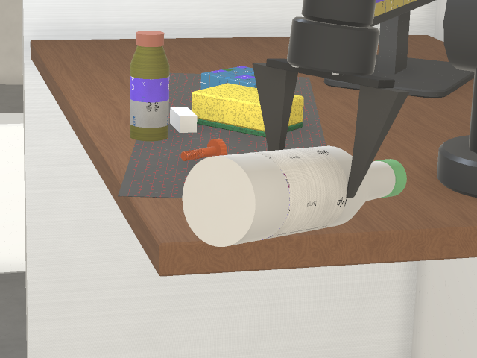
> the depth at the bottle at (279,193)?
I'd estimate 0.86 m.
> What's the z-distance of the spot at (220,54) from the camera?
The depth is 1.94 m.
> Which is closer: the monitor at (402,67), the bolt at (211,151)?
The nearer one is the bolt.
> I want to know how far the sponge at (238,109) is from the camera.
About 1.46 m from the camera.
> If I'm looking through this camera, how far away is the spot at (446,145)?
It's about 1.30 m away.
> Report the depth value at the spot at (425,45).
Around 2.08 m.
